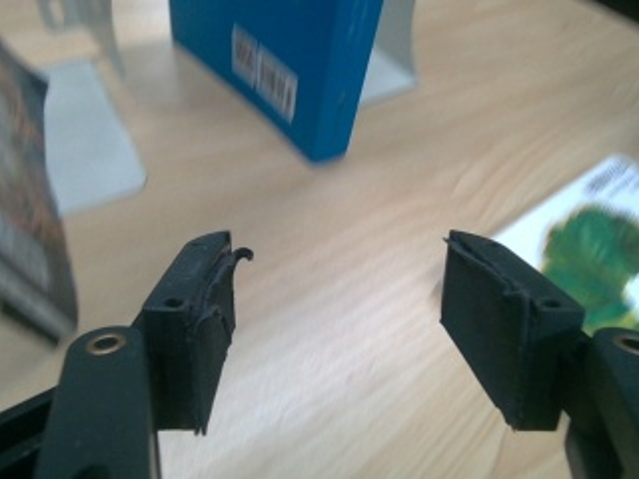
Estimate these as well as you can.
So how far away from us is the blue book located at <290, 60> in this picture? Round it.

24cm

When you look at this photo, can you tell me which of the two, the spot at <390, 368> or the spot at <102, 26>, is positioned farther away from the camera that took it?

the spot at <102, 26>

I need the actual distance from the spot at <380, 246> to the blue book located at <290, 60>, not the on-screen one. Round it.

11cm

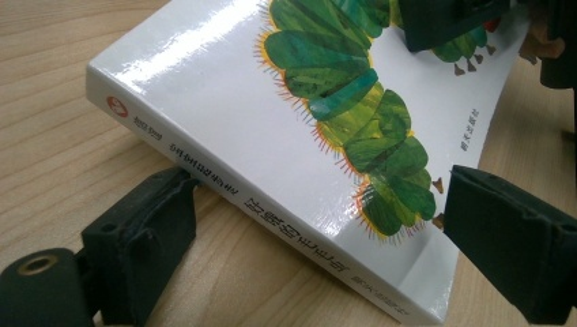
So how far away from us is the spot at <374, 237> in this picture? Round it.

9cm

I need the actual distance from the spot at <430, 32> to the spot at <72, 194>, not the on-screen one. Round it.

13cm

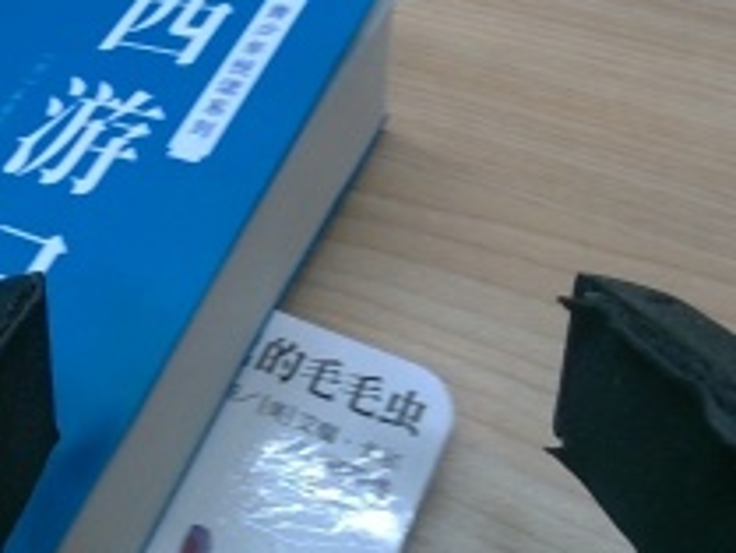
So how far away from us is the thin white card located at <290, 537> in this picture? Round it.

13cm

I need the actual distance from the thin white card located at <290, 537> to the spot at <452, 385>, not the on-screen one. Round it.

5cm

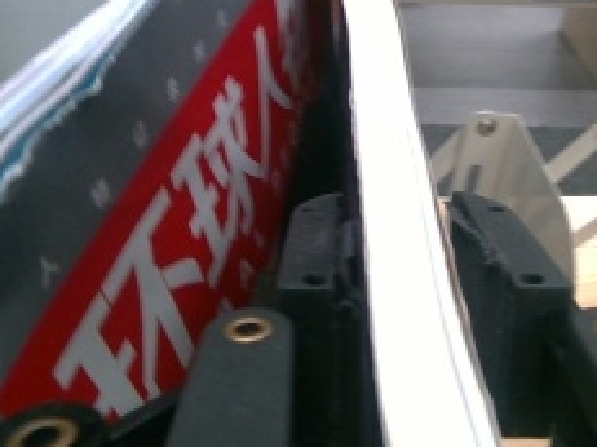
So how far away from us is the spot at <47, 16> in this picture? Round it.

145cm

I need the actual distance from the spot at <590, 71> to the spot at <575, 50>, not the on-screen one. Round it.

16cm

